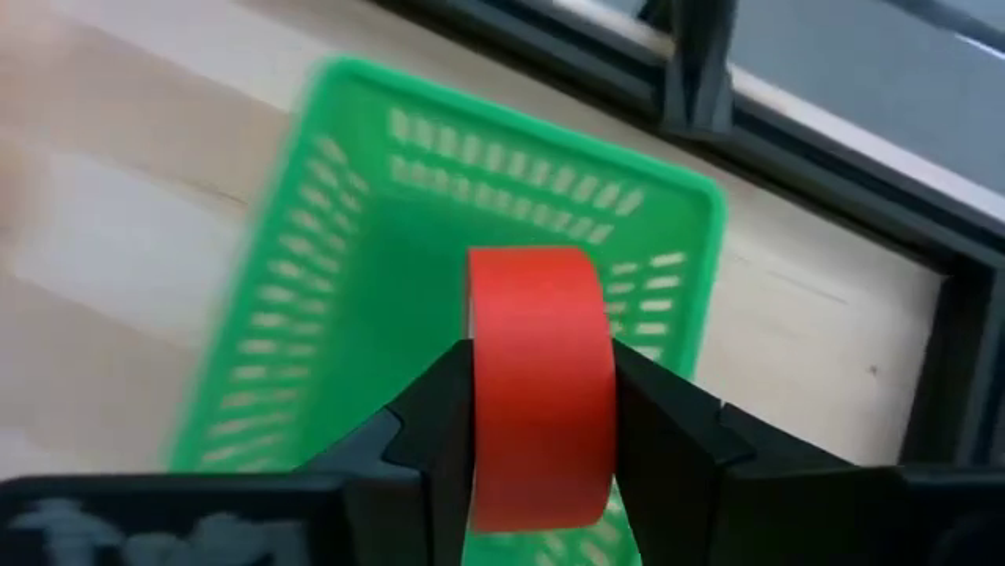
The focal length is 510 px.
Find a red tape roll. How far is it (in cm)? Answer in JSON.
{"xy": [539, 321], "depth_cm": 9.2}
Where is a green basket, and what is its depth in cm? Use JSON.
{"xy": [424, 173], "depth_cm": 17.1}
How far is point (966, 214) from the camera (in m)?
0.191
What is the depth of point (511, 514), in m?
0.093
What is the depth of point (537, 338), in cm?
9.1
